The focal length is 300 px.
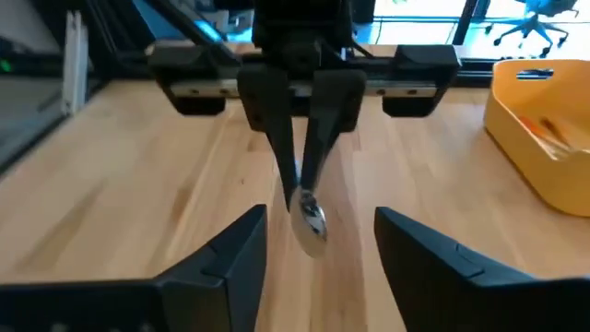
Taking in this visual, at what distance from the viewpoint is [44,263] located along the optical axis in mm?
260

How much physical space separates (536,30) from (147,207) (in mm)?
3565

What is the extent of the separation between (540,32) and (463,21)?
1.089m

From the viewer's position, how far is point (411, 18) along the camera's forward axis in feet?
10.022

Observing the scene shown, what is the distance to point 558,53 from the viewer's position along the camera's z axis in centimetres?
260.3

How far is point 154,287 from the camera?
3.4 centimetres

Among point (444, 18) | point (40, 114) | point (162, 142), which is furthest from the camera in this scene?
point (444, 18)

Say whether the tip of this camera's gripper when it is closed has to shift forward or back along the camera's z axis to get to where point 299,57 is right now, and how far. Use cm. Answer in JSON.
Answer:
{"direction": "forward", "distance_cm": 7.1}

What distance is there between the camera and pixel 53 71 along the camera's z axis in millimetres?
526

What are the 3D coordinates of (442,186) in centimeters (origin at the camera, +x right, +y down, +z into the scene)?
(15.6, 2.3, 32.6)

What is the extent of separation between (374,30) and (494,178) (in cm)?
310.0

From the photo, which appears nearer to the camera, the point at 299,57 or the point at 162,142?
the point at 299,57

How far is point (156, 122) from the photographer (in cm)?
42.4

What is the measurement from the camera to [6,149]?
375 millimetres

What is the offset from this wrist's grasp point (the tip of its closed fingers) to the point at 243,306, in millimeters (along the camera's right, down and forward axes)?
(-25, 16, -36)

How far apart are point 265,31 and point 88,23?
43.5cm

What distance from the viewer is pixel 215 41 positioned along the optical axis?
1.584 ft

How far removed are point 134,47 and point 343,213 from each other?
0.495 metres

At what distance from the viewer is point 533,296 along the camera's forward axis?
1.75 inches

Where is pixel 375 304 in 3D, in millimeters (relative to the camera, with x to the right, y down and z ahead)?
(59, 108, 232)

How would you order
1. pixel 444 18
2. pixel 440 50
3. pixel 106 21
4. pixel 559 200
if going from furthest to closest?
pixel 444 18, pixel 106 21, pixel 559 200, pixel 440 50

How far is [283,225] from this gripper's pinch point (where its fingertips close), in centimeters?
18.7

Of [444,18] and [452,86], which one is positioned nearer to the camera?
[452,86]

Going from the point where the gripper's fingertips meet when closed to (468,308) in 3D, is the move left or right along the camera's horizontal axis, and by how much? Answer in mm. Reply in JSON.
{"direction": "right", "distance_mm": 22}

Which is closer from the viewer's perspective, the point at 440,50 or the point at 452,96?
the point at 440,50

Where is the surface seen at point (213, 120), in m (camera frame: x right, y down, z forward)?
(-0.124, -0.065, 0.425)

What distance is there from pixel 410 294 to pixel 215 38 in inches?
19.78
